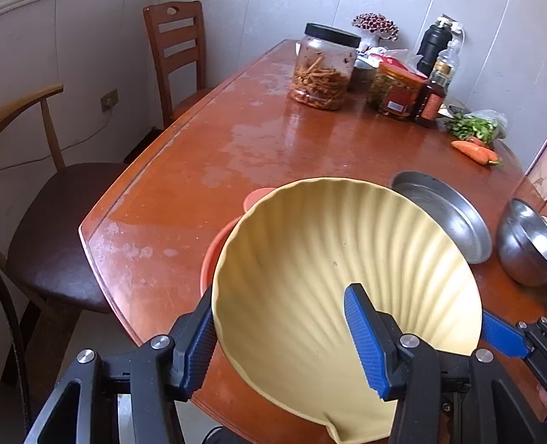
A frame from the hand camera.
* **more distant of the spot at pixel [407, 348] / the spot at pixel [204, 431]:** spot at pixel [204, 431]
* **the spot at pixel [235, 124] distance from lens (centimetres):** 32.7
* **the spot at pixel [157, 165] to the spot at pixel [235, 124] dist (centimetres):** 12.5
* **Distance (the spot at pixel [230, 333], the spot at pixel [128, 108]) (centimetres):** 134.5
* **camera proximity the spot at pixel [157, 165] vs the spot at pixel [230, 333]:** spot at pixel [230, 333]
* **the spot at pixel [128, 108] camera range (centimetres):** 108.6
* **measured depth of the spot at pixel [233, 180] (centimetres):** 24.9
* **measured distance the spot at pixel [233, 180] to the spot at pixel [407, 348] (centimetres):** 21.2
